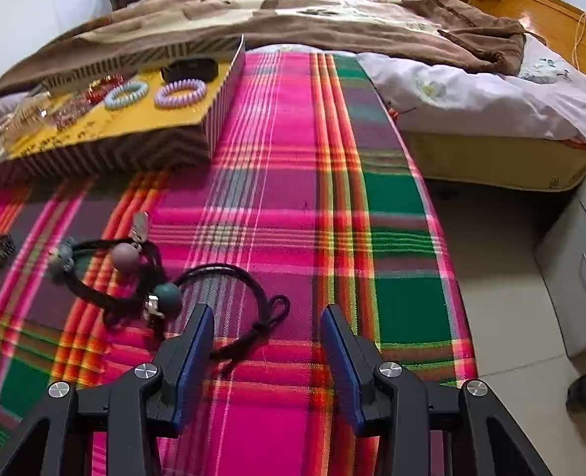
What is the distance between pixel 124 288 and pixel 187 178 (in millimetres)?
86

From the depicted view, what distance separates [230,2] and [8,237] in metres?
1.056

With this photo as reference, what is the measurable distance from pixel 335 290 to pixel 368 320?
0.071 feet

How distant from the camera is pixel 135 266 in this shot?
140mm

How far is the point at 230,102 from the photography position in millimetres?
247

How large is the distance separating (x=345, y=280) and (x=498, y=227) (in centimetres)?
95.9

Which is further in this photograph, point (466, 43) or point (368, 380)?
point (466, 43)

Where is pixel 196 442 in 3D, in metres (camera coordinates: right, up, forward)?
(-0.036, -0.082, 0.095)

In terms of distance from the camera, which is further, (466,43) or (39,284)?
(466,43)

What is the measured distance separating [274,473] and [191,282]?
0.097 meters

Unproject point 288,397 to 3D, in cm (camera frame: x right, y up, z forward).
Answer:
(-0.1, -6.4, 11.0)

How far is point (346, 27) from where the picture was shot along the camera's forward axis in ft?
2.182

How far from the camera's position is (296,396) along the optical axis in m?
0.110

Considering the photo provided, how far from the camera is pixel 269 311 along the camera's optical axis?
0.133 metres

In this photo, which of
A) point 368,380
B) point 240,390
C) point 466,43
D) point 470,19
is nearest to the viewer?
point 368,380

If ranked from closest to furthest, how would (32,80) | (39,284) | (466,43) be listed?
(39,284), (32,80), (466,43)

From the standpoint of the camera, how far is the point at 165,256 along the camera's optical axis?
151mm

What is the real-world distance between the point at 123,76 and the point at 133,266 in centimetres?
33.3

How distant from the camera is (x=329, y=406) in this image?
4.24 inches

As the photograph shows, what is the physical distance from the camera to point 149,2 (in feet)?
2.560

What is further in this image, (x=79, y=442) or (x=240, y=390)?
(x=240, y=390)

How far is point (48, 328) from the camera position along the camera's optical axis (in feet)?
0.388

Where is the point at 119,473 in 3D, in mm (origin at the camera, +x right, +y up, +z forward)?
(-31, -44, 36)
